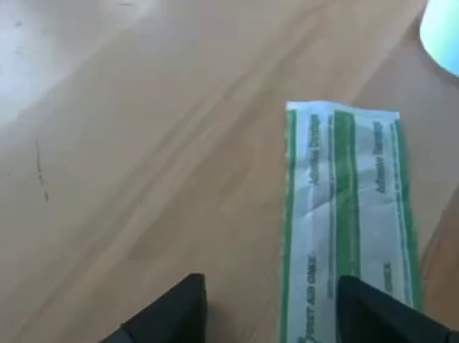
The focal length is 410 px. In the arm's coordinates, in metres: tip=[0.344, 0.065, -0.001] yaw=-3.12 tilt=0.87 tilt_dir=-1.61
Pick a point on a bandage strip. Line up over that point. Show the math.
Bandage strip: pixel (347, 231)
Where the gripper would land: (279, 300)
Error right in the image: about 0.019 m
Error up in the image: about 0.020 m
Image right, in the arm's axes = (cos(yaw), sin(yaw)) = (cos(-3.12), sin(-3.12)) = (-1.000, -0.022)
Image up, in the arm's axes = (-sin(yaw), cos(yaw)) = (0.022, -1.000)
Move = error right * image right + error up * image up = 0.019 * (-1.000, -0.022) + 0.020 * (0.022, -1.000) = (-0.019, -0.020) m
Goal = tip + move = (0.344, 0.065) + (-0.019, -0.020) = (0.325, 0.045) m
Distance to move = sqrt((-0.019)^2 + (-0.020)^2) = 0.028 m
Lined up already (within 0.02 m)? 0.028 >= 0.02, so no
